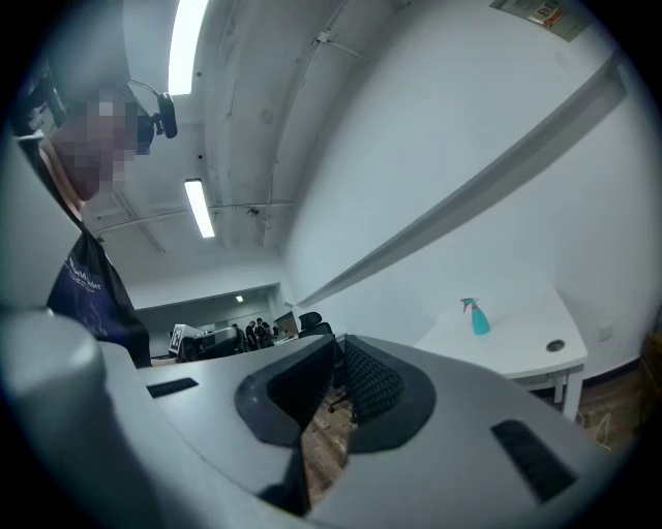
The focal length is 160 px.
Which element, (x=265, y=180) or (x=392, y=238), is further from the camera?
(x=265, y=180)

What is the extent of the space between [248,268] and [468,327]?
369.1 centimetres

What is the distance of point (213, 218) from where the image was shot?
2215 millimetres

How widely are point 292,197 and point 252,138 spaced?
1.109m

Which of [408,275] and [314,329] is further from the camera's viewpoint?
[314,329]

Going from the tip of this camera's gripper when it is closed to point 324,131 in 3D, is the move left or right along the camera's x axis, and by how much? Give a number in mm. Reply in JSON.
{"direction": "left", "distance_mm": 138}

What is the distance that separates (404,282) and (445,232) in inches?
19.41

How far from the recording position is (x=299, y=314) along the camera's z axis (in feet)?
10.893

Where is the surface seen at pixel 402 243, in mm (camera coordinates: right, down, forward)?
(510, -131, 1153)

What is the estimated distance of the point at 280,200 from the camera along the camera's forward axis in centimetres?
243.9

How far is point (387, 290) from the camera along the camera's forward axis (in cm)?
134.7

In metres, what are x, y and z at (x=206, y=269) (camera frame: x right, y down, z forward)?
(-2.779, 0.192, 2.768)

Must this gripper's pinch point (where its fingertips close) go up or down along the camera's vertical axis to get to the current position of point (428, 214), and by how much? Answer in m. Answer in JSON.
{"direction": "up", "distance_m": 0.336}

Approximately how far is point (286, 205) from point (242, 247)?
169.1cm

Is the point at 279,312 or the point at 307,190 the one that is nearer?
the point at 307,190

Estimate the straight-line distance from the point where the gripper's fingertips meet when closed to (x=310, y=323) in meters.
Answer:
1.800

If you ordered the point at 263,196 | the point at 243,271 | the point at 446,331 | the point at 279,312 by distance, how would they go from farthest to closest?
the point at 279,312 → the point at 243,271 → the point at 263,196 → the point at 446,331

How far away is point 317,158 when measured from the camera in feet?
5.611

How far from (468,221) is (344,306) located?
5.266 feet

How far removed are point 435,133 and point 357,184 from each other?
0.710 m

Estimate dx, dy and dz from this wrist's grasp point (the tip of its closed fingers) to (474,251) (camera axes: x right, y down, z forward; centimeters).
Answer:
(80.3, -10.3, 62.9)

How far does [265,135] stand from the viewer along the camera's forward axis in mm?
1529

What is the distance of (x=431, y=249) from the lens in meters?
0.964

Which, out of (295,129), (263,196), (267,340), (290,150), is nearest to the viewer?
(295,129)

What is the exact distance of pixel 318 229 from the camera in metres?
1.911

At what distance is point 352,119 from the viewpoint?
44.52 inches

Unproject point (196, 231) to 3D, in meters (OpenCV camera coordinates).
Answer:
(-2.916, -0.586, 2.573)
